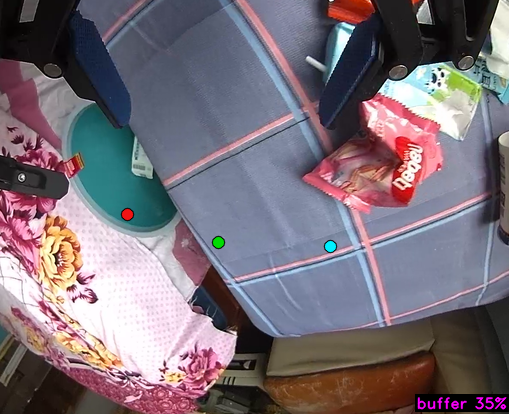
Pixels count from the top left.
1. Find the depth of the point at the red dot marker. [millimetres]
426
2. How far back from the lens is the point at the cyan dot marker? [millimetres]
275
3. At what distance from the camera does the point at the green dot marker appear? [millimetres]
301
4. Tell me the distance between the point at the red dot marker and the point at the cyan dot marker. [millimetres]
341
